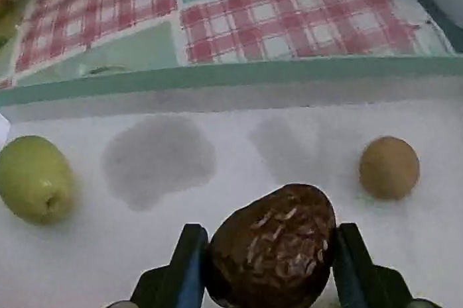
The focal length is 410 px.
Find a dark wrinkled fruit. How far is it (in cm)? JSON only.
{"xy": [269, 254], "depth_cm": 10.5}
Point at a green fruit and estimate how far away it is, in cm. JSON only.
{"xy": [34, 177], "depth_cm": 15.9}
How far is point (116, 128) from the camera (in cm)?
20.7
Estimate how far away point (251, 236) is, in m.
0.109
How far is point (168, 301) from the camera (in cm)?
8.3
